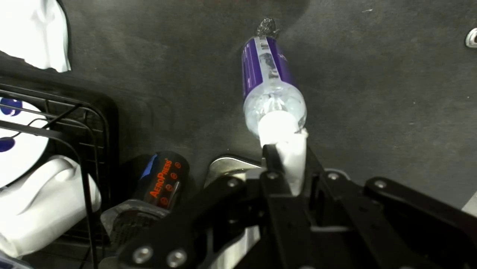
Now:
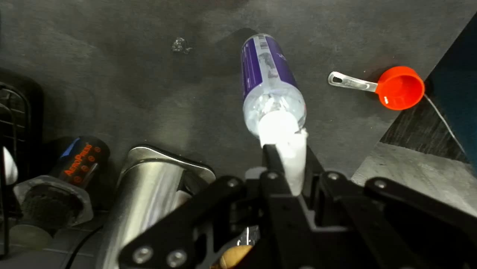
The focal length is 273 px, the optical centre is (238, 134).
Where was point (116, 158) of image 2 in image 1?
[196, 173]
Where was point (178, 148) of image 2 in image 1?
hidden
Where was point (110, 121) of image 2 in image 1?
[188, 131]
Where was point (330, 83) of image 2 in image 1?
[471, 42]
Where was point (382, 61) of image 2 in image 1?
out of view
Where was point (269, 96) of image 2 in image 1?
moved
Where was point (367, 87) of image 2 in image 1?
out of view
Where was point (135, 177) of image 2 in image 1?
hidden
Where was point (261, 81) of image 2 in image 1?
moved
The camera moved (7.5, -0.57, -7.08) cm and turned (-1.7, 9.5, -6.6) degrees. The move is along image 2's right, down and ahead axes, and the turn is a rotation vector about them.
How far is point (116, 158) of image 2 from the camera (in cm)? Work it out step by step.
Same point in image 1: (196, 173)
Lens distortion: small
With the camera's turn undone = (196, 173) rotated by (1.7, -9.5, 6.6) degrees = (144, 158)
Parallax in x = 144 - 116 = 28 px
Pixels from centre = 144 - 238 = -94 px
Depth = (focal length * move right - pixels from centre * move ahead) / parallax = (273 * 7.5 - (-94) * (-7.08)) / 28 = (2047.5 - 665.52) / 28 = 1381.98 / 28 = 49.4 cm
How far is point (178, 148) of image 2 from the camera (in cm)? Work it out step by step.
Same point in image 1: hidden, so can't triangulate
Depth ~ 48.1 cm
